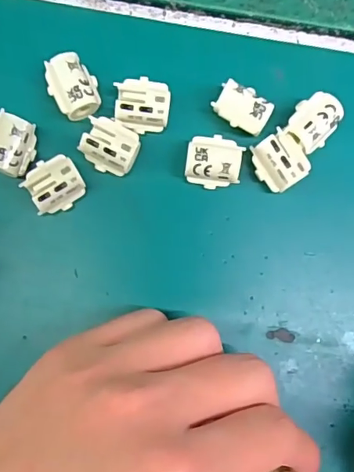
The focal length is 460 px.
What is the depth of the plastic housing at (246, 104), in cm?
19.0
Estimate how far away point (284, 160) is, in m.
0.186
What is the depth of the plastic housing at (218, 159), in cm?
19.1
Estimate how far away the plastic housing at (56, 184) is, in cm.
18.8
